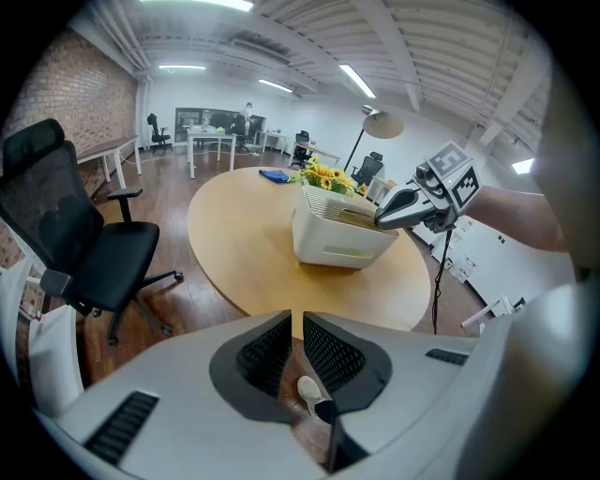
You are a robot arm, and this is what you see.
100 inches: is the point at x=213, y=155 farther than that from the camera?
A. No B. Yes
B.
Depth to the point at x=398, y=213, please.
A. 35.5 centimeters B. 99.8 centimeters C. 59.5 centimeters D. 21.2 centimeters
D.
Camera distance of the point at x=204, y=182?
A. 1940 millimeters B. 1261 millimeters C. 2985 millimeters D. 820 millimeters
A.
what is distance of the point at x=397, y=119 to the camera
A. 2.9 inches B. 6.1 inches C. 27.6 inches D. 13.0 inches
D.
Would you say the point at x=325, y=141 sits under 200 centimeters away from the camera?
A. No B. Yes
A.
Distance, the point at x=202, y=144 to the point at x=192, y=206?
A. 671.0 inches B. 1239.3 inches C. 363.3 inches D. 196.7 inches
D.
